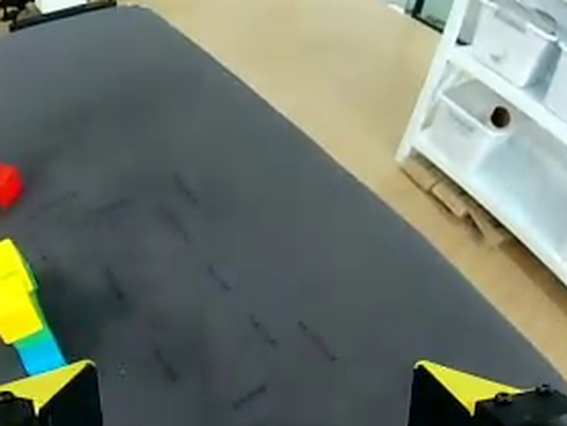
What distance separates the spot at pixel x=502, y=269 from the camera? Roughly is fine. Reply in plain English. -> Roughly 57 in from the viewpoint.
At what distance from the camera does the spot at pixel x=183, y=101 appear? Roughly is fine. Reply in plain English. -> The camera is 22 in from the spot at pixel x=183, y=101.
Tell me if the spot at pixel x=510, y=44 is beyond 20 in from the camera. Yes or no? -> yes
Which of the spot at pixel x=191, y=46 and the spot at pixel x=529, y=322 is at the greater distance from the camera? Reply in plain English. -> That's the spot at pixel x=529, y=322.
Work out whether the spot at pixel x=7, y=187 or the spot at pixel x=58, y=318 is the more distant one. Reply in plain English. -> It would be the spot at pixel x=7, y=187.
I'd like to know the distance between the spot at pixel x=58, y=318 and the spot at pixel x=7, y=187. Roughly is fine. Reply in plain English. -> That's roughly 6 in.
